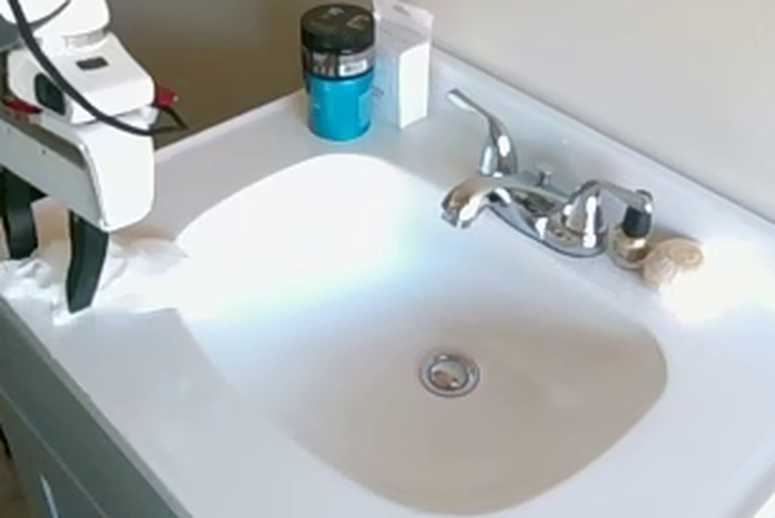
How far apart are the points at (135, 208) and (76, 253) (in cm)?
7.5
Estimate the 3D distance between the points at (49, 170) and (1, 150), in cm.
6.5
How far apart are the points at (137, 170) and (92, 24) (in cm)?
10.4
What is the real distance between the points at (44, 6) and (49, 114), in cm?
9.3
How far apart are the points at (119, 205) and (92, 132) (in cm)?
5.4
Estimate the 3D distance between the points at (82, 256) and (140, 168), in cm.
9.3
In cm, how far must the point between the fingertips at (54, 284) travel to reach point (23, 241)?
4.5
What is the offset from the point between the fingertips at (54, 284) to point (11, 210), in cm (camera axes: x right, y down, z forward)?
-3.1, -5.8, -0.7
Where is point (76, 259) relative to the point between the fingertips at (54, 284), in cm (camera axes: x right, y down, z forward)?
3.7, -2.6, -5.6
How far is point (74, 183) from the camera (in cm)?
68.4
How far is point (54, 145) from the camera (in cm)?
69.5
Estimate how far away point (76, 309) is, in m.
0.744
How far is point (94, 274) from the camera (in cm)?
73.8
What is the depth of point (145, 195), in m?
0.686
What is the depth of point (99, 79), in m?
0.658
